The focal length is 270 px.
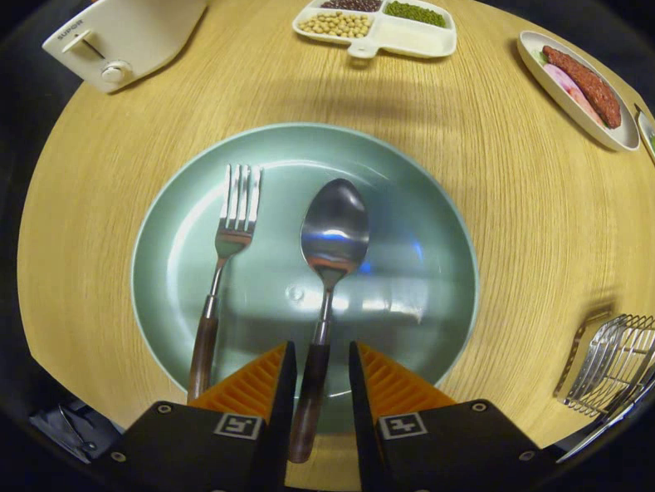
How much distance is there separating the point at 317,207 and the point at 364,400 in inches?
4.51

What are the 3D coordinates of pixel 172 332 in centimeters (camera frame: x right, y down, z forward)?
(-10.2, 6.6, 15.0)

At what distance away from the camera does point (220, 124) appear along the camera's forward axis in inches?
7.16

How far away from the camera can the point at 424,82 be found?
17.3cm

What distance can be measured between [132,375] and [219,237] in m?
0.18

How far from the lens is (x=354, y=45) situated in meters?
0.16

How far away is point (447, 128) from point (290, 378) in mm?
208

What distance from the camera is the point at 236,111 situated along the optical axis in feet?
0.60

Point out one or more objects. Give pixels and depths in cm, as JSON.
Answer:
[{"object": "spoon", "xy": [329, 260], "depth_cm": 15.0}, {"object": "green plate", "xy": [442, 260], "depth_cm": 14.4}]

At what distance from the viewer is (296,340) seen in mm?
157

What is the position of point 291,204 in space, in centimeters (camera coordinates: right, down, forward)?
(-2.2, -2.8, 16.2)

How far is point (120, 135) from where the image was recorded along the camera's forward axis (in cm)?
19.1

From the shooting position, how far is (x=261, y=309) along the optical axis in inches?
6.30

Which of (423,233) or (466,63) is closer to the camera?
(423,233)

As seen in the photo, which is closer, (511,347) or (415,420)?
(415,420)

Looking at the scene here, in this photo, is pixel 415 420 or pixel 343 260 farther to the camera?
pixel 343 260

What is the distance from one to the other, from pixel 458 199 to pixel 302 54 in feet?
0.64

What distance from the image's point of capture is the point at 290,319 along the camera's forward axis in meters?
0.16
